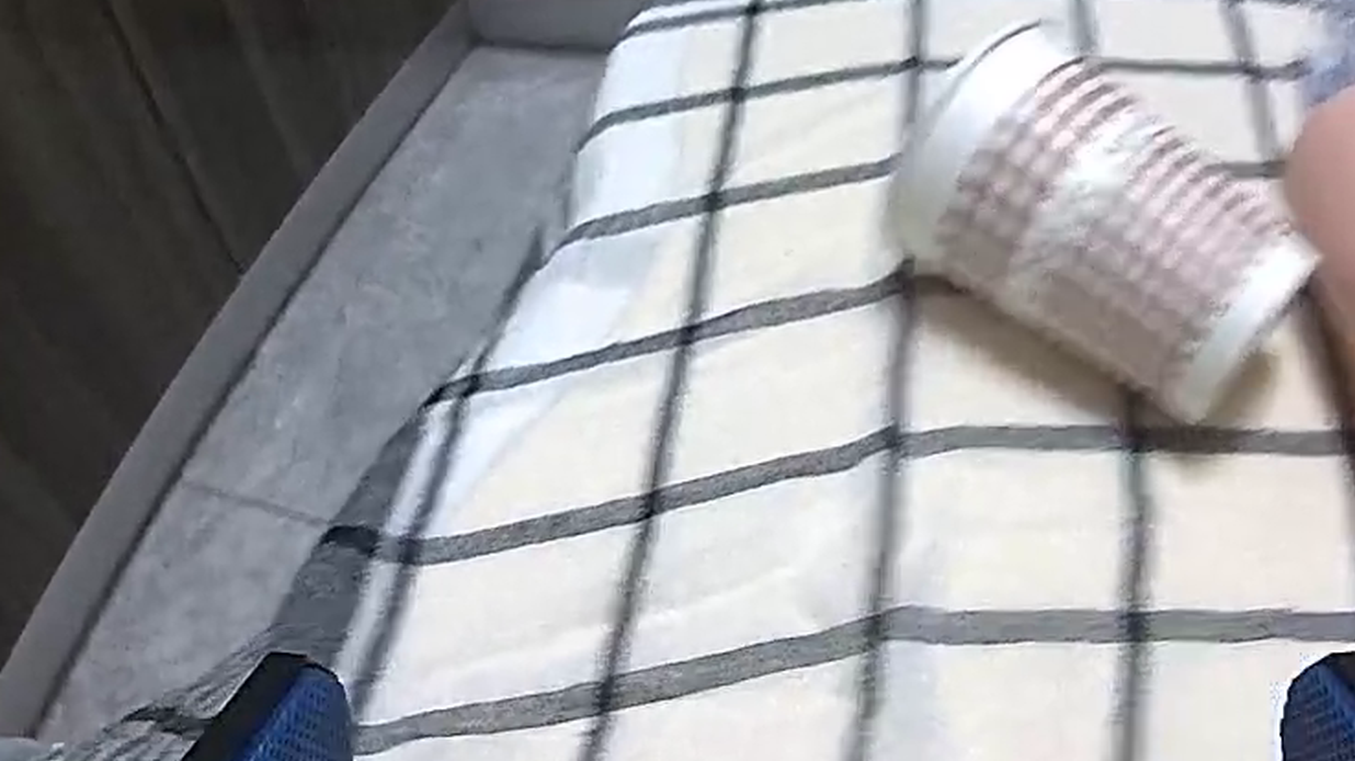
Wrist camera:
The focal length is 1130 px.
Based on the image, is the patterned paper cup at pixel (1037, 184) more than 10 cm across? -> no
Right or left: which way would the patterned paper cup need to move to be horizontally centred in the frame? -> left
